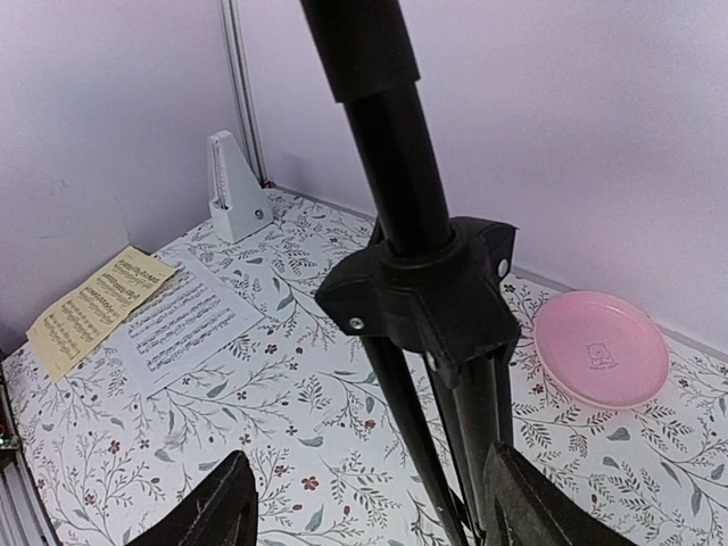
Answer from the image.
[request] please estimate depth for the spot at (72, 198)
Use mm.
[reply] 587 mm
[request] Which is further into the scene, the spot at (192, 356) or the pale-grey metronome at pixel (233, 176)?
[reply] the pale-grey metronome at pixel (233, 176)
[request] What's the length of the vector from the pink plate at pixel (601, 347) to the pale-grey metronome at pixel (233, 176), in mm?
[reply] 652 mm
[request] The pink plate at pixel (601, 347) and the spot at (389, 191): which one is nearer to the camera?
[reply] the spot at (389, 191)
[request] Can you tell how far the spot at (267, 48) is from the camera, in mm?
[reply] 697 mm
